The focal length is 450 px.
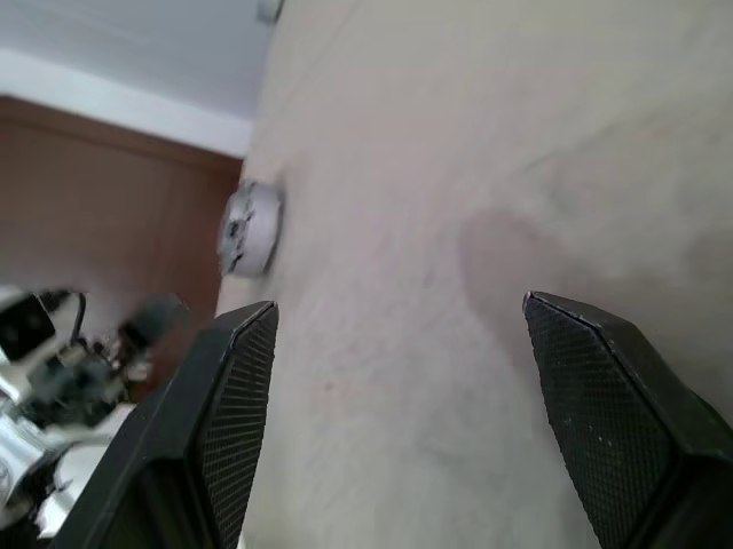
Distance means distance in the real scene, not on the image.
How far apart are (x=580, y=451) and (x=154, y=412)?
70 mm

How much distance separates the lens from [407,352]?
0.173m

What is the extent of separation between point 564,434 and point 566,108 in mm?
85

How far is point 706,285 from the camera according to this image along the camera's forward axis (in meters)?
0.080

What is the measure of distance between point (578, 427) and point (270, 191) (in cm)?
37.3

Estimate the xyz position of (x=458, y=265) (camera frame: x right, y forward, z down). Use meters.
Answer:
(0.032, 0.151, -0.003)

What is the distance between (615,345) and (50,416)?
1.142 feet

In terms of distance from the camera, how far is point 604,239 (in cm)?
10.2

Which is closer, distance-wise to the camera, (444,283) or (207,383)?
(207,383)

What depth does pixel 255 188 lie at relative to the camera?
407 millimetres

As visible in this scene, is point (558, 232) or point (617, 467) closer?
point (617, 467)

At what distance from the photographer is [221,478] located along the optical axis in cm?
6.5

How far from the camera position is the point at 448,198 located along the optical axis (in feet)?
0.542

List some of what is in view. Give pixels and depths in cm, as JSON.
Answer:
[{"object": "lid", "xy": [251, 229], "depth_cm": 39.1}]

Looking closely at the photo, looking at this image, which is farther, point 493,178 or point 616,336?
point 493,178

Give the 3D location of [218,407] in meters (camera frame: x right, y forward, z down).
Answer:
(-0.020, 0.064, 0.019)

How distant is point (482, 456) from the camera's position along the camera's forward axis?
124 millimetres

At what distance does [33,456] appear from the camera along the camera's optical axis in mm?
317
